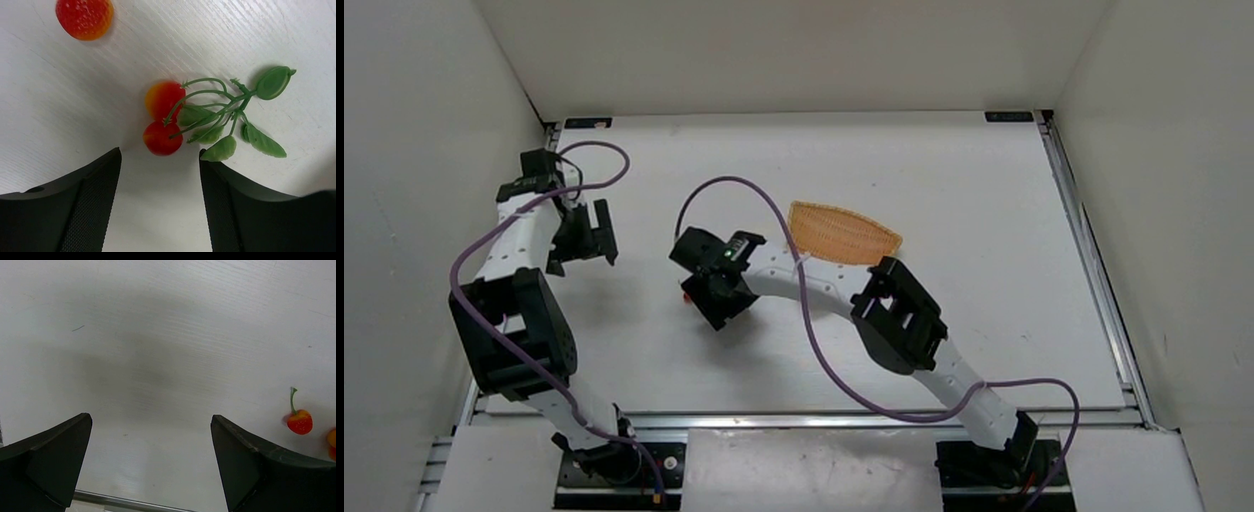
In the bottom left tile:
the stemmed red fruit @ 300,421 distance along gripper axis (cm) = 4.6
lateral correction for the stemmed red fruit @ 300,421 (cm) = right 16.1
